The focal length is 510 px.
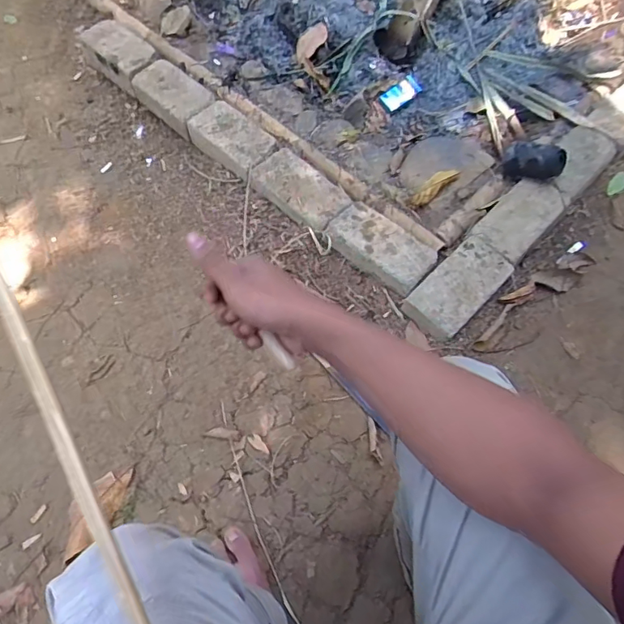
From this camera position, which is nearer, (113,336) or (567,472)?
(567,472)

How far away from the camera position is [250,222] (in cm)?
108.8

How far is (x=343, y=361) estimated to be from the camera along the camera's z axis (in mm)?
419

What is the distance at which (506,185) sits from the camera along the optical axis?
108.4 centimetres

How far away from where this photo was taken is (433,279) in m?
0.948

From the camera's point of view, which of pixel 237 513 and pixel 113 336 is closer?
pixel 237 513

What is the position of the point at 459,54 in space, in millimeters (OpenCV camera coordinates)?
(385, -674, 1338)

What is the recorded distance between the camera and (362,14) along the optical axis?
1.365m

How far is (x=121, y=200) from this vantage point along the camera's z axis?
1149 mm

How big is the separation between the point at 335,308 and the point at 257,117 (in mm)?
906

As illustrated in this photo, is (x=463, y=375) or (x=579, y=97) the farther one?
(x=579, y=97)

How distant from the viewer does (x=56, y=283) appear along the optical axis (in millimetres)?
1062

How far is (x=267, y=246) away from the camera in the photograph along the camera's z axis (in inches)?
41.77

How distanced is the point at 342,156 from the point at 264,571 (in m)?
0.836

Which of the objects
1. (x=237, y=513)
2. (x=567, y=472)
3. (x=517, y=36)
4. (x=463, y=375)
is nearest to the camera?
(x=567, y=472)

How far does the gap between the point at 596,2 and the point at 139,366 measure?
1663 mm

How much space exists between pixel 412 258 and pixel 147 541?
704 millimetres

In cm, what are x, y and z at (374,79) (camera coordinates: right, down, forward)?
(16.5, -61.3, 134.4)

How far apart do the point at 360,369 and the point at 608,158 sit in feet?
3.385

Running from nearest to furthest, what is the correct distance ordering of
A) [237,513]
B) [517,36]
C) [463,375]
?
[463,375] < [237,513] < [517,36]

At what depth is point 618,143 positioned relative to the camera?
1.137 meters

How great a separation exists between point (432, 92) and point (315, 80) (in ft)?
1.004

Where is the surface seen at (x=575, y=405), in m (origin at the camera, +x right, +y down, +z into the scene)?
(0.455, 0.161, 0.880)
